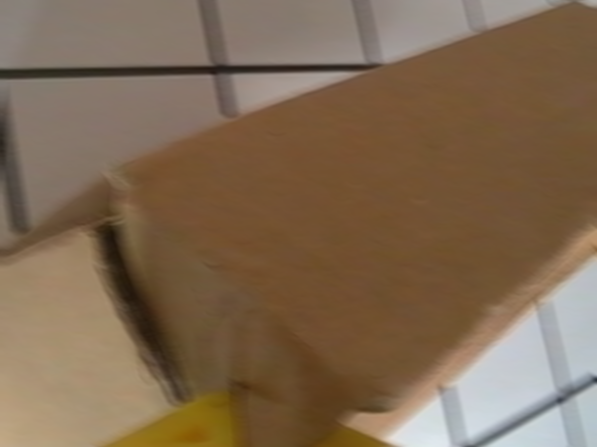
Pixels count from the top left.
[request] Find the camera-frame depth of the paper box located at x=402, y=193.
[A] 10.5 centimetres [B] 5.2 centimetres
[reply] [A]
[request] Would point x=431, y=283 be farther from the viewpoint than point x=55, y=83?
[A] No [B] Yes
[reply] [A]
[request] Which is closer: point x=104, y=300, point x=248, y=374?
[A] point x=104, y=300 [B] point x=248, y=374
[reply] [B]
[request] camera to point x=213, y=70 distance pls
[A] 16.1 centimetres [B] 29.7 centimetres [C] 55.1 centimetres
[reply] [B]
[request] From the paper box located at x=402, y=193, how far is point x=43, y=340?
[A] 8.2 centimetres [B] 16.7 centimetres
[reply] [A]
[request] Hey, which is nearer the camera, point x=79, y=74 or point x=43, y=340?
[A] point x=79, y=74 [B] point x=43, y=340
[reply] [B]
